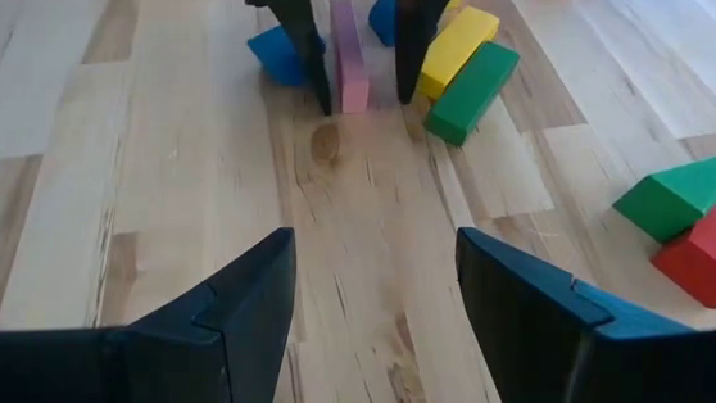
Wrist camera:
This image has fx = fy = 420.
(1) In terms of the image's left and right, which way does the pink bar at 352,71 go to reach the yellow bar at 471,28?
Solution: right
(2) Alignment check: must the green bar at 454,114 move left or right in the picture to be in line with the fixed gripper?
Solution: left
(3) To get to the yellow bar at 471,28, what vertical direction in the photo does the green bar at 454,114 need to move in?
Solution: up
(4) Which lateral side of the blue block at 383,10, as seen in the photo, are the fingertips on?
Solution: left
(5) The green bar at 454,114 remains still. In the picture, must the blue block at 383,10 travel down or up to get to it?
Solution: down
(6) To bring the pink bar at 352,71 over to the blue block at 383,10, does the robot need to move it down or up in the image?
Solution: up
